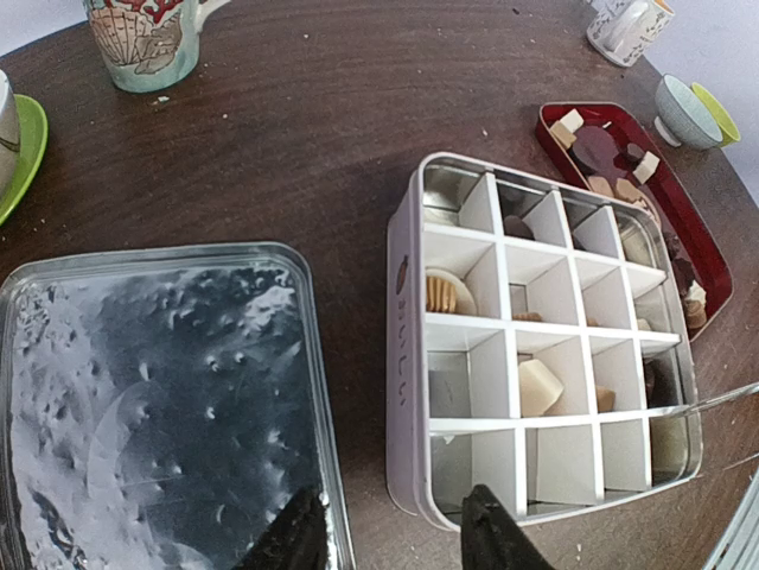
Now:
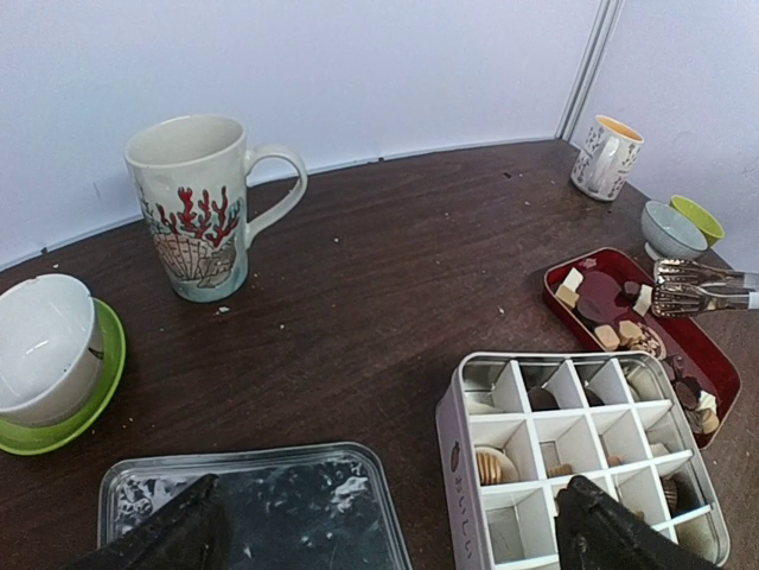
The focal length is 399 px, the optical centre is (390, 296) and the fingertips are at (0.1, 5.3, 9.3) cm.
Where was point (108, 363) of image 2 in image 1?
[24, 158]
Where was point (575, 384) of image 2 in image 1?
[561, 219]
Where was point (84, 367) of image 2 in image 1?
out of view
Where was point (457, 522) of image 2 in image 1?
[394, 358]
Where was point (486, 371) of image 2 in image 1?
[456, 184]
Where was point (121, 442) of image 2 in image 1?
[29, 246]
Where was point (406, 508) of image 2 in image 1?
[335, 334]
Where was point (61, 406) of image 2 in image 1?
out of view
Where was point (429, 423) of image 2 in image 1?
[379, 236]
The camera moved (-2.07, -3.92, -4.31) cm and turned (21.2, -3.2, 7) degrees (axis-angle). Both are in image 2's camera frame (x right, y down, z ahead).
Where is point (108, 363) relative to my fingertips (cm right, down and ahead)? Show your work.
Same point in image 1: (24, 158)
Lens distortion: too large to triangulate
Estimated depth: about 24.3 cm
Right of the camera: about -20.9 cm
Down from the camera: about 5.0 cm
Offset = (right, down, depth) - fingertips = (-20.9, 5.0, 24.3) - (0.1, 5.3, 9.3) = (-21.0, -0.3, 15.0) cm
If I closed now, would that point be between the fingertips? no
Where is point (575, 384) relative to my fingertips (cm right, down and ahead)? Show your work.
Same point in image 1: (561, 219)
Lens distortion: too large to triangulate
Estimated depth: about 25.7 cm
Right of the camera: about 13.1 cm
Down from the camera: about 6.2 cm
Offset = (right, down, depth) - fingertips = (13.1, 6.2, 25.7) - (0.1, 5.3, 9.3) = (13.0, 0.9, 16.4) cm
If I closed now, would that point be between the fingertips? no
